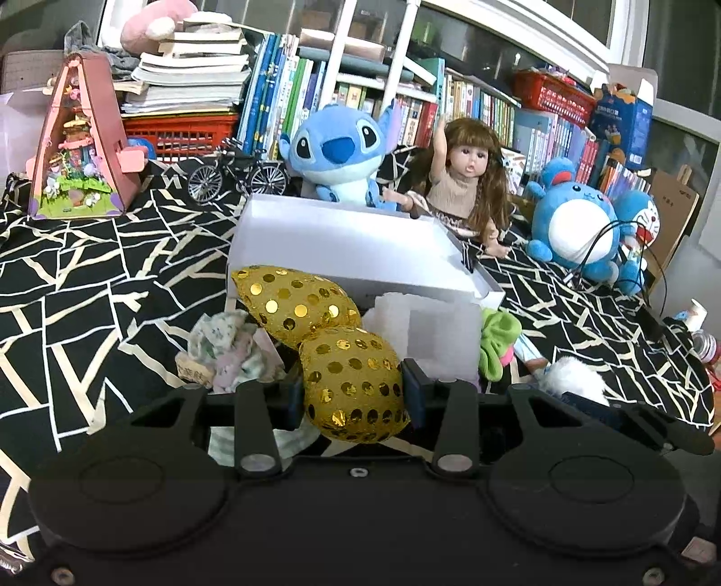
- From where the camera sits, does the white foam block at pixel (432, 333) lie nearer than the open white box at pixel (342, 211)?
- yes
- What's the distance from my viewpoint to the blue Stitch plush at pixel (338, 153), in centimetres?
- approx. 45.3 cm
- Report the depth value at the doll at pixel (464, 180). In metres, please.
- approx. 0.552 m
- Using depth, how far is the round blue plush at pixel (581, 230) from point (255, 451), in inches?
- approx. 26.6 in
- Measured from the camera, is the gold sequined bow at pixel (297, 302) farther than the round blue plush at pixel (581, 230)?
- no
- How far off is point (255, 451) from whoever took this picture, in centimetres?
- approx. 6.3 cm
